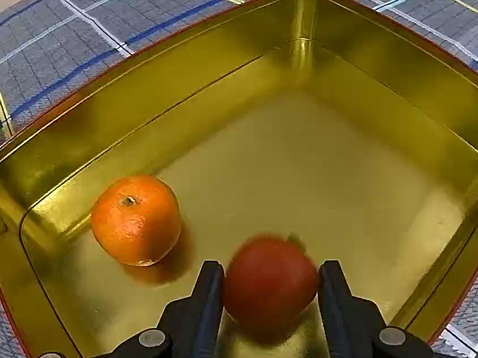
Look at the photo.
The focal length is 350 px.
[request] Which way should the camera pan to bring the orange located at (137, 215) to the centre of the view, left or right?
[reply] left
[request] Measuring distance in pixels from the image's bottom edge, which of the red-orange tomato located at (270, 276) or the orange located at (137, 215) is farther?
[reply] the orange
[request] If this photo were flipped top-to-bottom, would the orange located at (137, 215) be to the right or left of the red-orange tomato located at (270, 276)?
[reply] left
[request] In image coordinates where y increases downward, which object has the smaller y value: the orange located at (137, 215) or the red-orange tomato located at (270, 276)?
[reply] the orange
